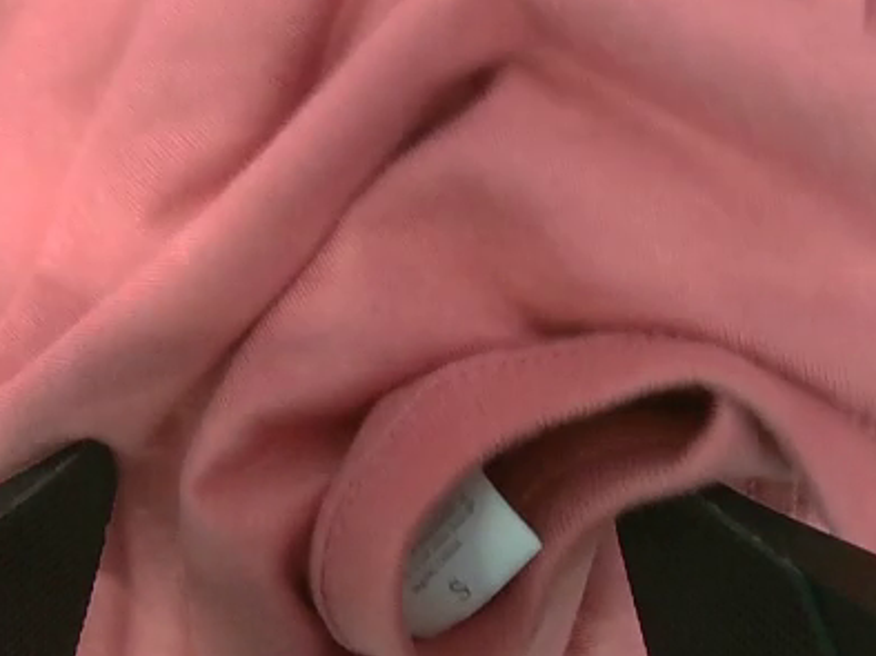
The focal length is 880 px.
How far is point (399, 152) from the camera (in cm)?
12.4
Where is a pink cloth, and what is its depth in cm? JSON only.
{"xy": [305, 152], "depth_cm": 12.1}
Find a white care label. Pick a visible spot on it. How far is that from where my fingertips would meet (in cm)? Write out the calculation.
Where the fingertips would meet: at (359, 458), depth ≈ 14.9 cm
White care label: at (472, 548), depth ≈ 12.5 cm
Ahead = object depth − fingertip depth = 12.5 − 14.9 = -2.4 cm
Right of the fingertips ≈ 1.6 cm
Down from the fingertips ≈ 1.0 cm
Total distance = √(ahead² + right² + down²) = √((-2.4)² + 1.6² + 1.0²) = 3.1 cm
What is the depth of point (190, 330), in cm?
13.1
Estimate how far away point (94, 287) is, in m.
0.138
